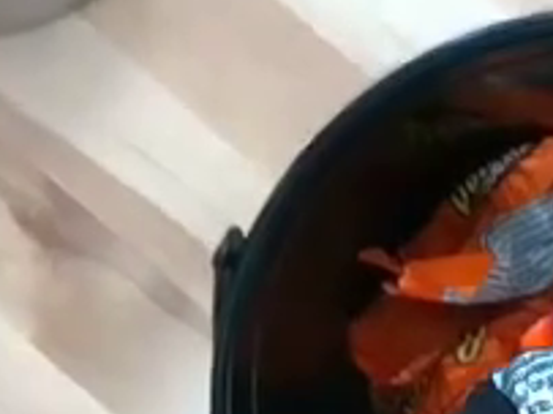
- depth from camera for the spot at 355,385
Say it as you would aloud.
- Twenty-three centimetres
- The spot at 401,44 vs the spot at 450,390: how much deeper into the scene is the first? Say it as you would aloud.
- Eight centimetres
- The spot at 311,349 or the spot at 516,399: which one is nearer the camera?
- The spot at 516,399
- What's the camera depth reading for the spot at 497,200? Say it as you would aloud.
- Twenty-two centimetres
